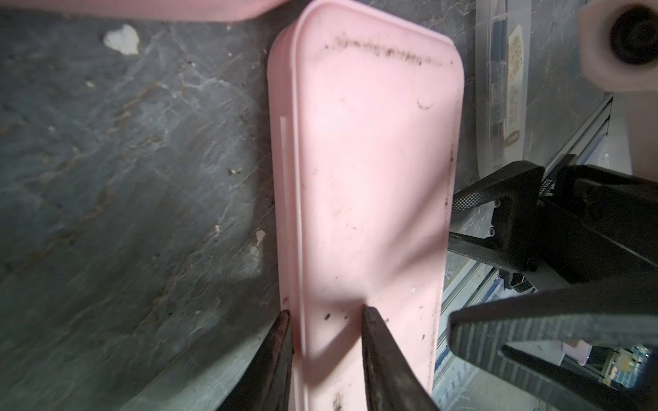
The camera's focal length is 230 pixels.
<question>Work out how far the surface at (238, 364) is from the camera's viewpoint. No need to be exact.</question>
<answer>4 inches from the camera.</answer>
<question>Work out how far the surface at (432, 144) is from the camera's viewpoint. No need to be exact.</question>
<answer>4 inches from the camera.</answer>
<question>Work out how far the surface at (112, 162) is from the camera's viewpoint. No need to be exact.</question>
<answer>3 inches from the camera.</answer>
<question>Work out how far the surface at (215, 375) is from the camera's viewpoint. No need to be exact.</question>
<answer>4 inches from the camera.</answer>
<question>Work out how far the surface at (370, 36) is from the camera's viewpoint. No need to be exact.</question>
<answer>3 inches from the camera.</answer>
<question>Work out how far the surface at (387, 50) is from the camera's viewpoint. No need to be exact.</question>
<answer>3 inches from the camera.</answer>
